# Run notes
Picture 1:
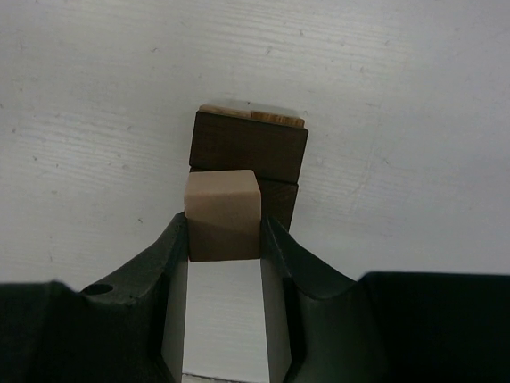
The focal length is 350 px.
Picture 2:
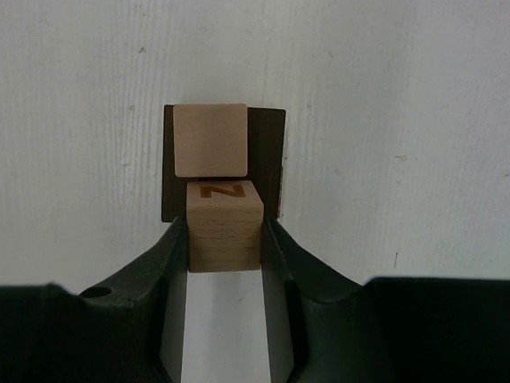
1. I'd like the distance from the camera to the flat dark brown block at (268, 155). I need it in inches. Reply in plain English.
The flat dark brown block at (268, 155) sits about 6.8 inches away.
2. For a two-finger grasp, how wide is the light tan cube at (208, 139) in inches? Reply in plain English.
Approximately 1.2 inches.
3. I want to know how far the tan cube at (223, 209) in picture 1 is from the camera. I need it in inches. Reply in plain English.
The tan cube at (223, 209) in picture 1 sits about 5.8 inches away.
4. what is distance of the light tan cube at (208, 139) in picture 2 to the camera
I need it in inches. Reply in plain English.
5.6 inches from the camera.
